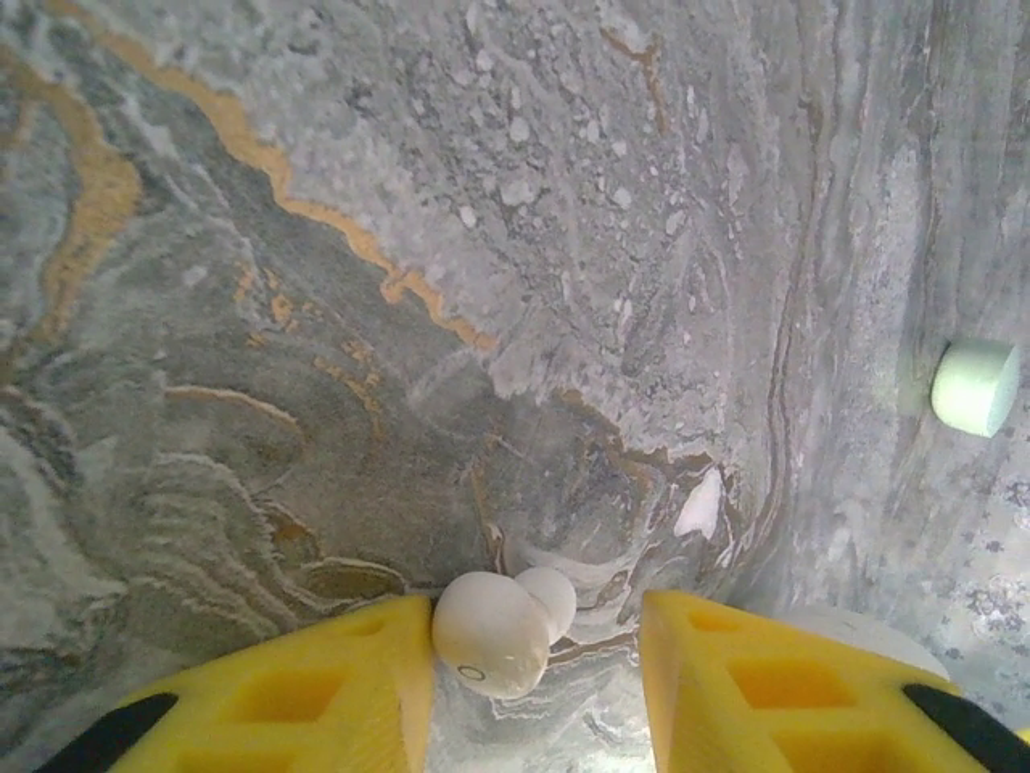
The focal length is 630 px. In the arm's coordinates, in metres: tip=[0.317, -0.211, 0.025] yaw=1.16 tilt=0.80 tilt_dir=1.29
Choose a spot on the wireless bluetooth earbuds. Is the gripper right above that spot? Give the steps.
Wireless bluetooth earbuds: pixel (490, 635)
Where the gripper would land: (531, 625)
Gap right in the picture: about -0.007 m
Gap up in the picture: about 0.002 m
Picture right, in the arm's axes = (cos(yaw), sin(yaw)) = (cos(1.16), sin(1.16)) = (0.399, 0.917)
Picture up, in the arm's axes = (-sin(yaw), cos(yaw)) = (-0.917, 0.399)
Move = gap right * picture right + gap up * picture up = -0.007 * (0.399, 0.917) + 0.002 * (-0.917, 0.399) = (-0.005, -0.006) m
New position = tip + move = (0.317, -0.211) + (-0.005, -0.006) = (0.312, -0.217) m
Length of the move = sqrt((-0.005)^2 + (-0.006)^2) = 0.008 m
Lined up (within 0.02 m)? 0.008 < 0.02, so yes
